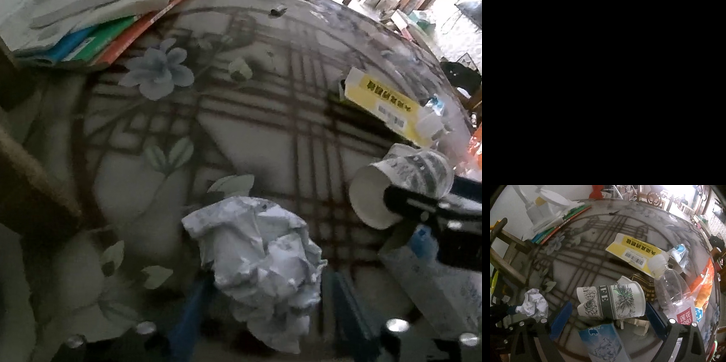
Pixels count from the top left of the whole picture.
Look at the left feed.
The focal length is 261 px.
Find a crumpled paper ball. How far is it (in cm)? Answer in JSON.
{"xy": [262, 265], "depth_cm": 11.1}
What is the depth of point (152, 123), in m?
0.17
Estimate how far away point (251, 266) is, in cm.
11.1
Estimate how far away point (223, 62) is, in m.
0.23
